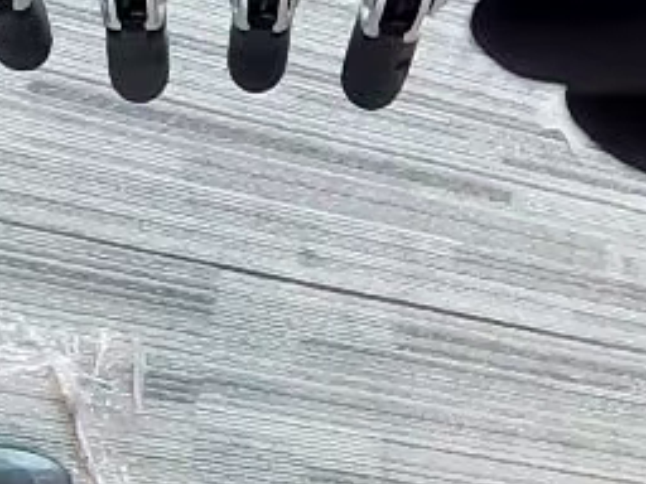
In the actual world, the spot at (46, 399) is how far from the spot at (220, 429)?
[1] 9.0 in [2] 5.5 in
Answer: [2]
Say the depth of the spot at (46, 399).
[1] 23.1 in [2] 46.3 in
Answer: [1]
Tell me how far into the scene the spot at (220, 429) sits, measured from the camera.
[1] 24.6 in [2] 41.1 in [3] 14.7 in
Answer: [1]
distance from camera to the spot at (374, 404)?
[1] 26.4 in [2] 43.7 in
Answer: [1]
